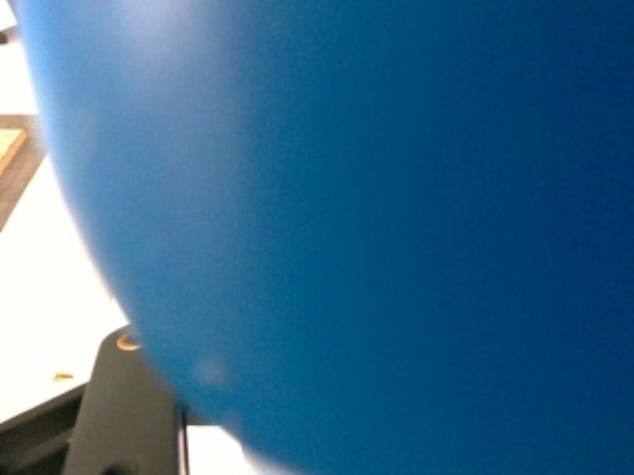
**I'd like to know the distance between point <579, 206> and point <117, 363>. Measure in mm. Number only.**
70

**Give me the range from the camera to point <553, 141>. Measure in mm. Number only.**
39

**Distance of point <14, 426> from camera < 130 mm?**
yep

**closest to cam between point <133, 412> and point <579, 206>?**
point <579, 206>

